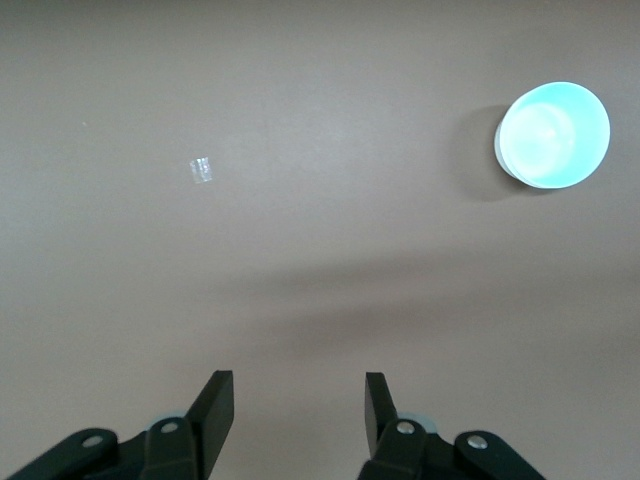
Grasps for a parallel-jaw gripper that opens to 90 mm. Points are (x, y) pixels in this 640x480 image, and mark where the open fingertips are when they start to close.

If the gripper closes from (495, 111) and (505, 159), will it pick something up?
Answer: No

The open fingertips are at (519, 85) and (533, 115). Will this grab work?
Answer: Yes

